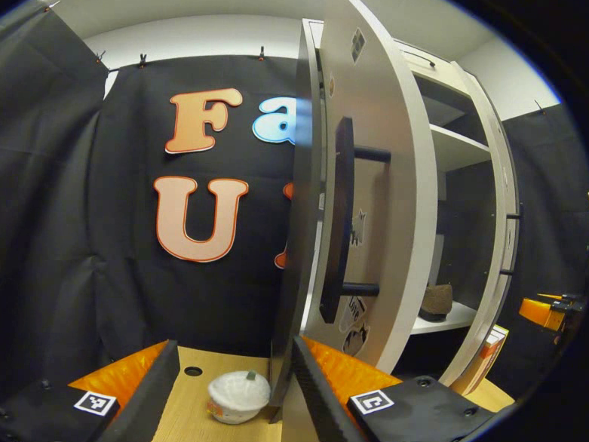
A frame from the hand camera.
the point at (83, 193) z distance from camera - 0.58 metres.
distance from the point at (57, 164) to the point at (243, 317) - 0.89 metres.
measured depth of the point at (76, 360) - 0.43 metres.
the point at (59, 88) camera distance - 0.40 metres.
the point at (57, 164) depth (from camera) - 0.46 metres.
